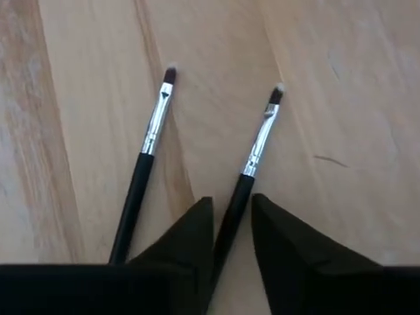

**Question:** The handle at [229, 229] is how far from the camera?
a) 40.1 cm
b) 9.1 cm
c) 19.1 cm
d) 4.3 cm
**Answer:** b) 9.1 cm

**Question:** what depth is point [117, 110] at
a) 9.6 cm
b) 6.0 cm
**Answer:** a) 9.6 cm

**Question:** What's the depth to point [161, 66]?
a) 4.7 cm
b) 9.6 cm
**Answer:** b) 9.6 cm

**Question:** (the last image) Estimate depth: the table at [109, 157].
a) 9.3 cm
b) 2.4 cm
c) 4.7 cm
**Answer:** a) 9.3 cm

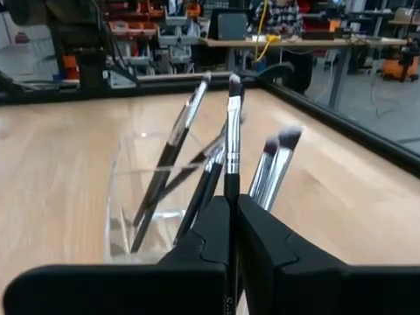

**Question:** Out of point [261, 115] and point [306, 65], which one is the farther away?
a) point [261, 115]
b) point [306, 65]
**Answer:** b) point [306, 65]

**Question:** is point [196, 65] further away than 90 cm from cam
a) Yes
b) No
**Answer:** a) Yes

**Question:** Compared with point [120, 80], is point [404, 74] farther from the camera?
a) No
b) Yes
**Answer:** b) Yes

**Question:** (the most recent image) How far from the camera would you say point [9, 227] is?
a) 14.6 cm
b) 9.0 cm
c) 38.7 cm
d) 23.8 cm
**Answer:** d) 23.8 cm

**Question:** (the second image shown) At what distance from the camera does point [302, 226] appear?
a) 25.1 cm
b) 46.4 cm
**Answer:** a) 25.1 cm

